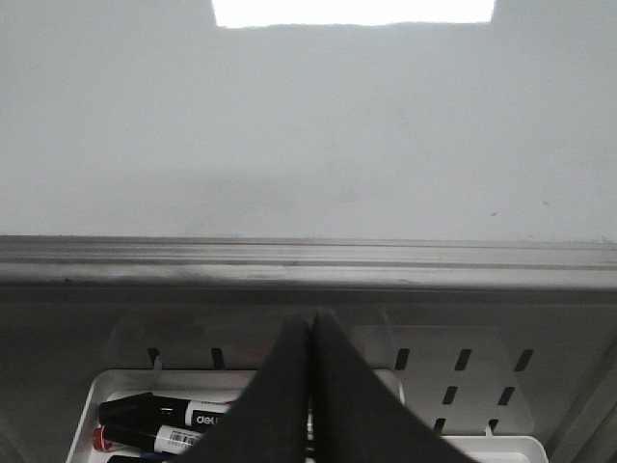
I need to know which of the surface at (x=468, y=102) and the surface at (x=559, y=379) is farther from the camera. surface at (x=559, y=379)
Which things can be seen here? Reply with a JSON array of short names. ["pale board", "metal rail", "slotted grey panel", "white trays", "markers", "dark gripper part"]
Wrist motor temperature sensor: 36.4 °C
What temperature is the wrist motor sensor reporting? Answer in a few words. 36.4 °C
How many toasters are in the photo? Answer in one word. Zero
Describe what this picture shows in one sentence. A smooth pale board with a metal rail along its lower edge sits above a slotted grey panel and white trays, one holding some markers, with a dark blurry gripper part in the foreground.
